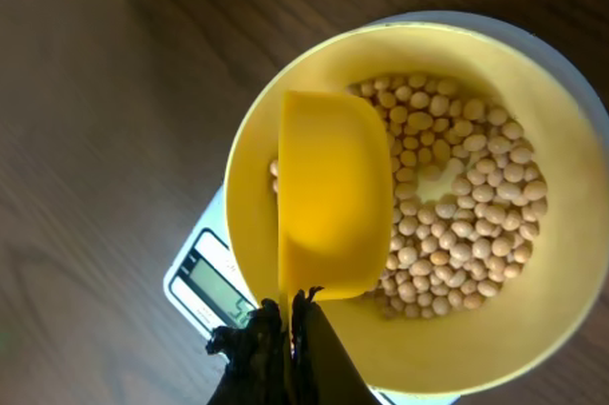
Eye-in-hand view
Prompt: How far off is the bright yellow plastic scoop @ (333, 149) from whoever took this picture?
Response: 0.118 m

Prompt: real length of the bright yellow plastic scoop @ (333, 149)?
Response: 0.058 m

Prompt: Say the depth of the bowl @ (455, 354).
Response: 0.148 m

